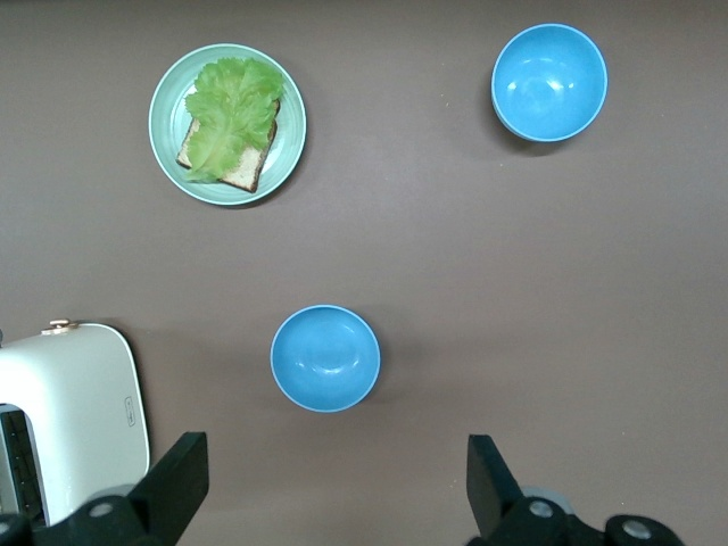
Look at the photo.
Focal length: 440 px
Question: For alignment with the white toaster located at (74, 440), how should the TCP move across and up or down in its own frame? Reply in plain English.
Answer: To center the white toaster located at (74, 440) on the tool axis, the gripper moves 29.9 centimeters to the left and 13.5 centimeters down.

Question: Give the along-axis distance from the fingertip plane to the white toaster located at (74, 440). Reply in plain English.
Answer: Measured along the approach axis, the fingertips are short of the white toaster located at (74, 440) by 28.5 centimeters.

